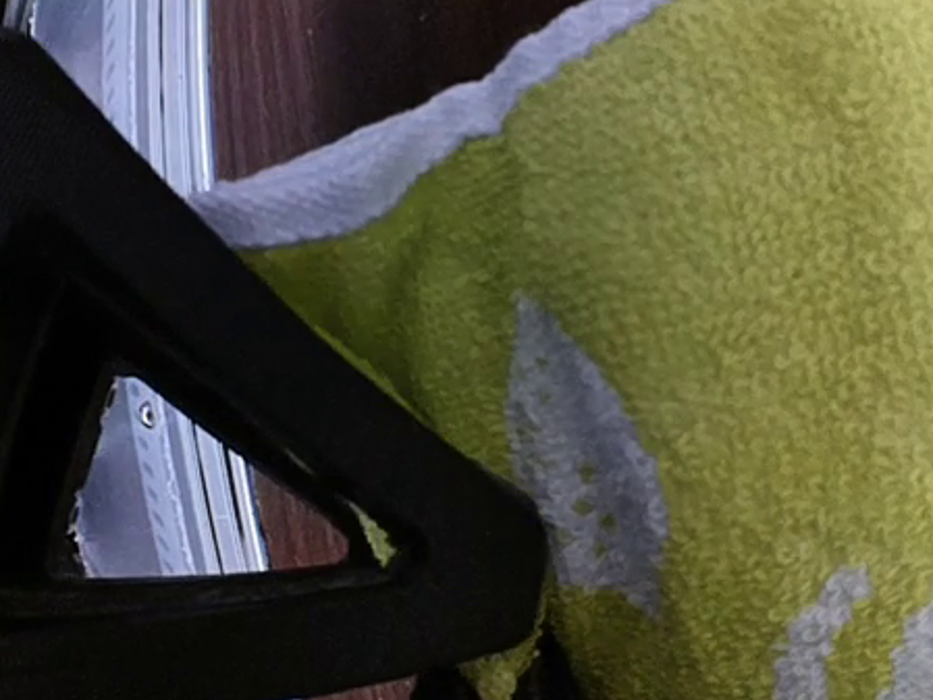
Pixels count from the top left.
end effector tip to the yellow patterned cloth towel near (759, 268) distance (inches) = 2.7
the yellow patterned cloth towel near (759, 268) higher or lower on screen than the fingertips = higher
